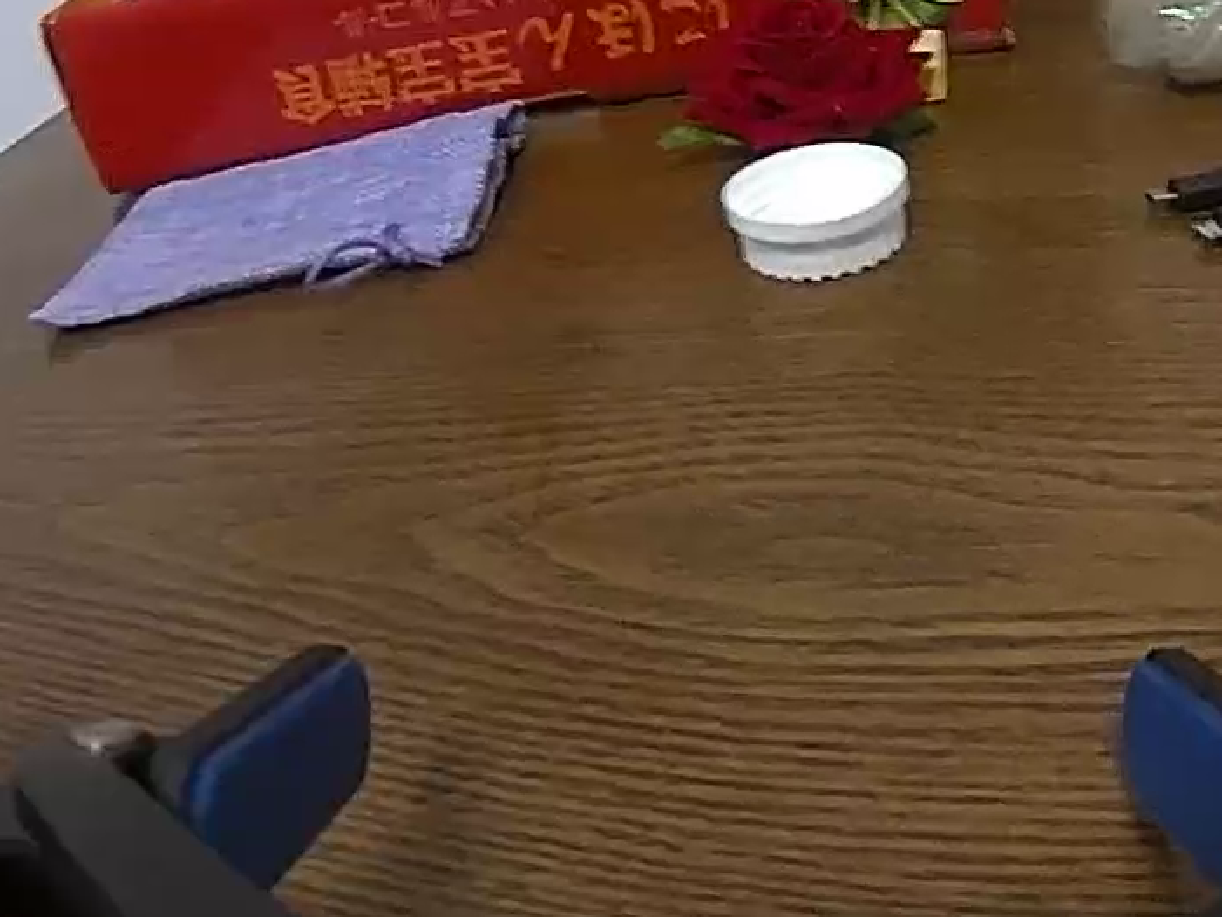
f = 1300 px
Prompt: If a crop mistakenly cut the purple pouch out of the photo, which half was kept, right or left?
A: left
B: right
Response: B: right

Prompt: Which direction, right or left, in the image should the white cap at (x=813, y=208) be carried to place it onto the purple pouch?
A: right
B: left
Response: B: left

